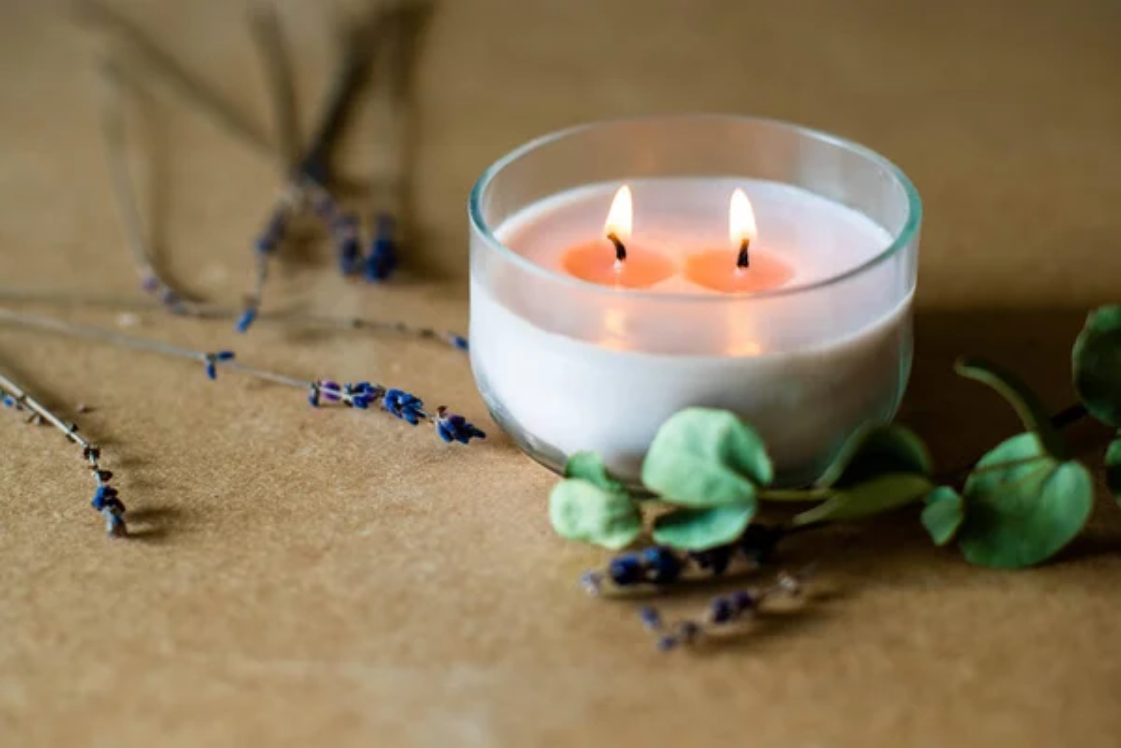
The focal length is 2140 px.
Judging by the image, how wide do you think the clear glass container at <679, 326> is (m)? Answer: Roughly 0.095 m.
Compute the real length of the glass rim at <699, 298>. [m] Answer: 0.097 m, roughly.
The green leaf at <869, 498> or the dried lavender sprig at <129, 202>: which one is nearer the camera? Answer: Closer: the green leaf
